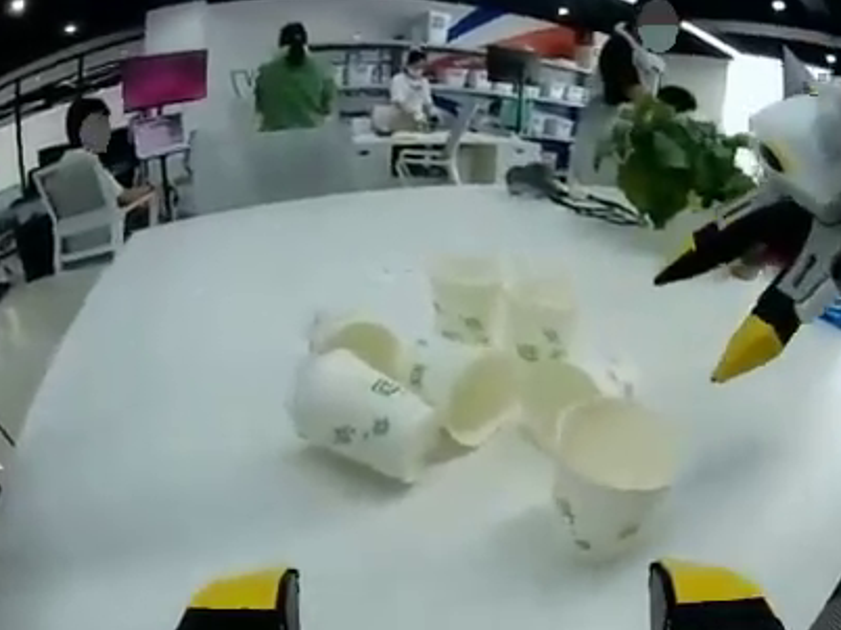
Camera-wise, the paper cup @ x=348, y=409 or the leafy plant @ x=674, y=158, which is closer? Pretty sure it's the paper cup.
